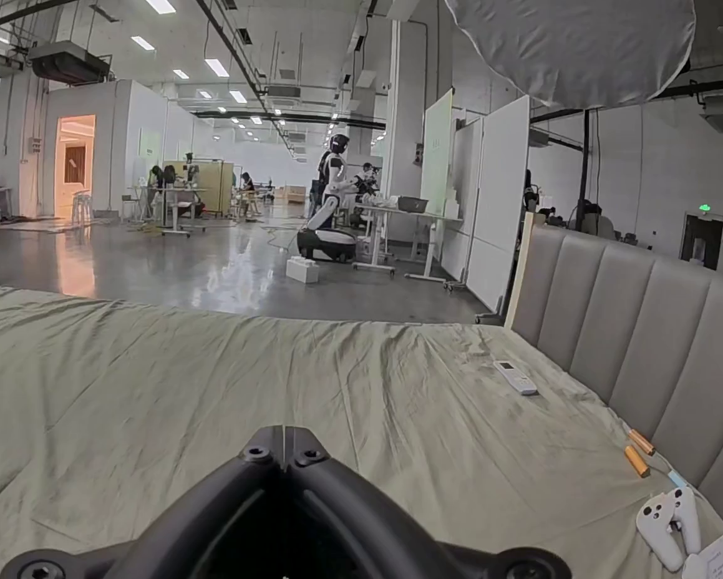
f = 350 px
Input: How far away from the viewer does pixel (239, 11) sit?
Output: 534.5 cm
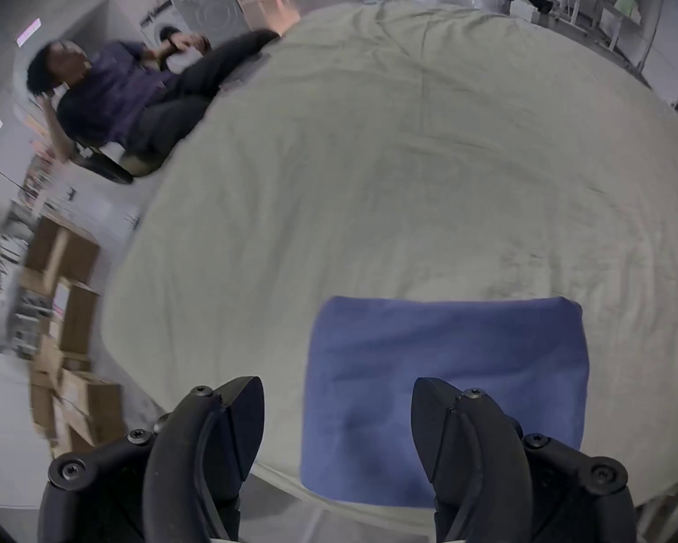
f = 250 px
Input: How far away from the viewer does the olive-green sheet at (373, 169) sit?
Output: 29.2 cm
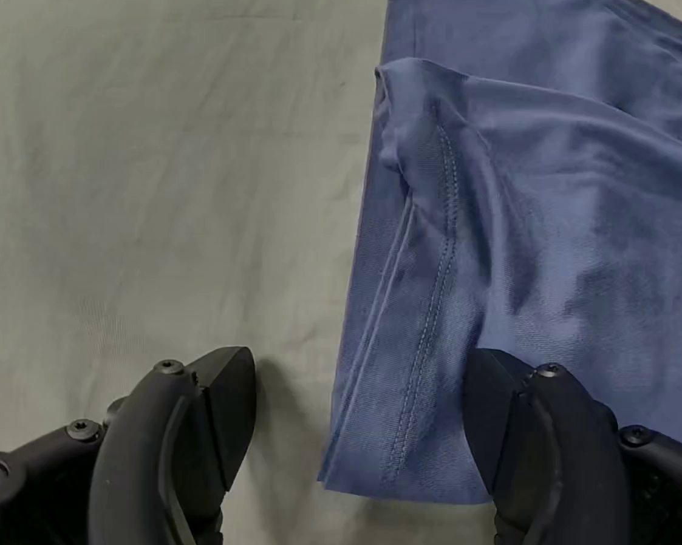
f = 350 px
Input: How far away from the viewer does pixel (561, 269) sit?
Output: 13.7 cm
